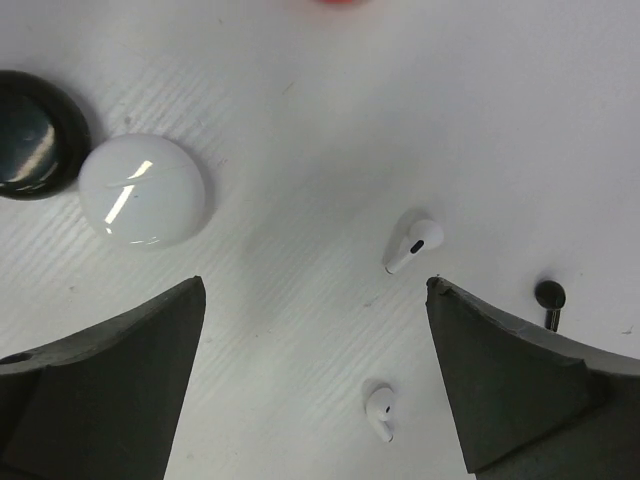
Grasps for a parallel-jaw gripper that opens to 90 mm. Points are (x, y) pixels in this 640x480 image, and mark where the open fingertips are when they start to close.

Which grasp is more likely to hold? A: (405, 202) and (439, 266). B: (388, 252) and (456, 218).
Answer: A

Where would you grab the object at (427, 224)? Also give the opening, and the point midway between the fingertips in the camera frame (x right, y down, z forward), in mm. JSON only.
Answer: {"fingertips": [[391, 214], [427, 272]], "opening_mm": 36, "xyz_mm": [44, 2, 192]}

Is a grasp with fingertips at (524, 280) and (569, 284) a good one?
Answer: Yes

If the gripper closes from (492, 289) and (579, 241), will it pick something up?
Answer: No

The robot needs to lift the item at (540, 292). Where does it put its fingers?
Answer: [[520, 289], [567, 297]]

